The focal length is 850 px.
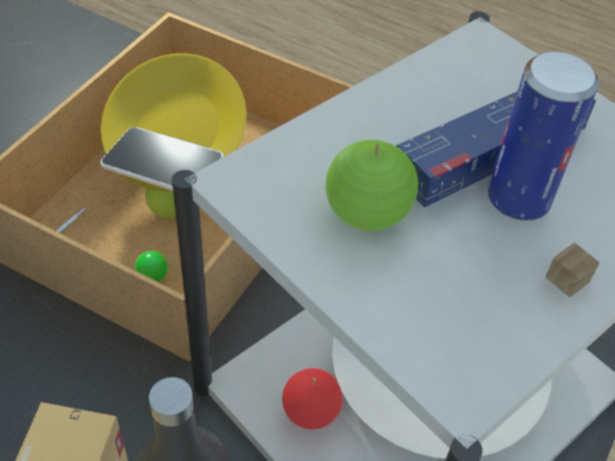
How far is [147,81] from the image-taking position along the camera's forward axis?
1111mm

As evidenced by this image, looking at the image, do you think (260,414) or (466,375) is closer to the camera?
(466,375)

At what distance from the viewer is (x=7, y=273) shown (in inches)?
41.11

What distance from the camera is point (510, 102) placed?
0.726 m

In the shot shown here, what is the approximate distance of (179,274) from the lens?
105.1cm

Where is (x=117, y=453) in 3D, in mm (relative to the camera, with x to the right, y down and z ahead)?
(-169, 199, 763)

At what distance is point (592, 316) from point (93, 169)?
29.35 inches

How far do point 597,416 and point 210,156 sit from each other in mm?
540

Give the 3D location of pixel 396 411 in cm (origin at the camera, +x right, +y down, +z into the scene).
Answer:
(9.6, 19.5, 91.8)

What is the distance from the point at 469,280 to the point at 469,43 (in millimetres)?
295

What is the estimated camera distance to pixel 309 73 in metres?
1.136

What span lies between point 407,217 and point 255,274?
1.337 feet

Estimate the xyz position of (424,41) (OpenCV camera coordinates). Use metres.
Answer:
(0.394, -0.637, 2.865)

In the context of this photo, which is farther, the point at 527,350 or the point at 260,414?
the point at 260,414

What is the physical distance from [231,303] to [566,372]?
15.64 inches

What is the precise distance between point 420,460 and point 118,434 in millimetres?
321

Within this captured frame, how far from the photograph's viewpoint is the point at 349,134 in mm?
741

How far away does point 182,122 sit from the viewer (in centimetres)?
109.9

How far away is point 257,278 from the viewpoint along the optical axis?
1056 millimetres

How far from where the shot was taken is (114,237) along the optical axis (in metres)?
1.084
